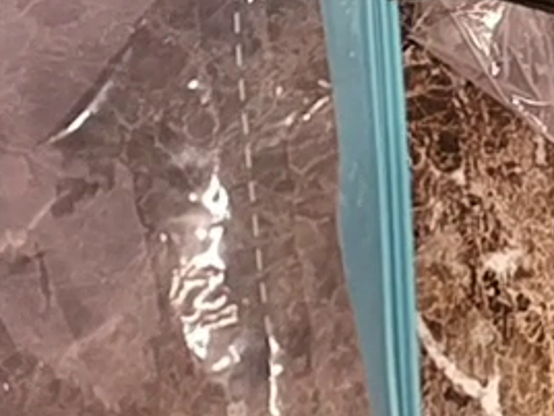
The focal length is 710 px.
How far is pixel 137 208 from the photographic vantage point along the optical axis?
18.8 cm

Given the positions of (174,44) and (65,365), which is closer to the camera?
(65,365)

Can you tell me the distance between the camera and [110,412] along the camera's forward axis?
0.17 meters

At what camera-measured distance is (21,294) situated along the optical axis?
6.81 inches

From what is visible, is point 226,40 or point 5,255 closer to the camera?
point 5,255

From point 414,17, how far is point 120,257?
0.12 metres

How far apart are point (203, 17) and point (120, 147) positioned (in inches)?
1.90

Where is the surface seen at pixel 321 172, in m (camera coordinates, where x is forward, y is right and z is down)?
(0.207, 0.013, -0.010)

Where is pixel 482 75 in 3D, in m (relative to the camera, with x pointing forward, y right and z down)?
(0.233, 0.070, -0.045)

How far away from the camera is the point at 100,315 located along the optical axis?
178mm

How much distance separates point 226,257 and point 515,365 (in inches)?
3.81

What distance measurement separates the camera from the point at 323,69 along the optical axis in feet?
0.71

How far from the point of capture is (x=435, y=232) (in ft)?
0.70

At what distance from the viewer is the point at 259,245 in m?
0.20

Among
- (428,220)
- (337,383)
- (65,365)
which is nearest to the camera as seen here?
(65,365)

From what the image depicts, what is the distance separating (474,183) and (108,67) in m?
0.12

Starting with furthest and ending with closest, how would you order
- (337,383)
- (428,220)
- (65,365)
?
(428,220), (337,383), (65,365)

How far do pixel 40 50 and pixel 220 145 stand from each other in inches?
2.28

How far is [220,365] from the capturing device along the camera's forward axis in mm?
184

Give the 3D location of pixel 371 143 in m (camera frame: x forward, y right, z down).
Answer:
(0.100, 0.013, -0.009)

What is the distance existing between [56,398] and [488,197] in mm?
145

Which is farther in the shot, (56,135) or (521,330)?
(521,330)

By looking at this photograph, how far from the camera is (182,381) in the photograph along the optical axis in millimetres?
180
